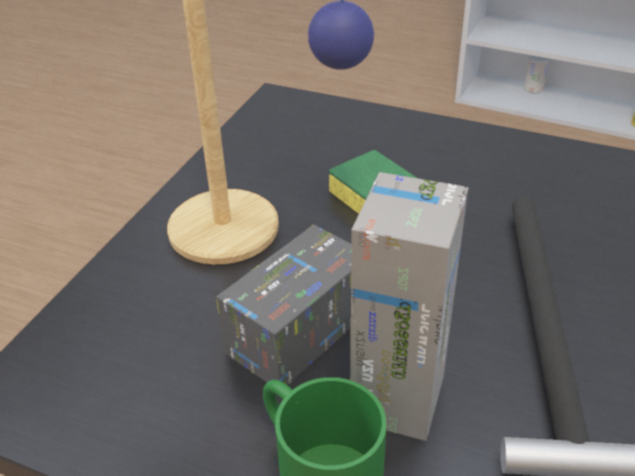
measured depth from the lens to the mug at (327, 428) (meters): 0.577
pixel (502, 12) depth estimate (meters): 2.483
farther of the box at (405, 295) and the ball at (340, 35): ball
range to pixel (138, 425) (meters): 0.613
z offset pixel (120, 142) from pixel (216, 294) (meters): 1.639
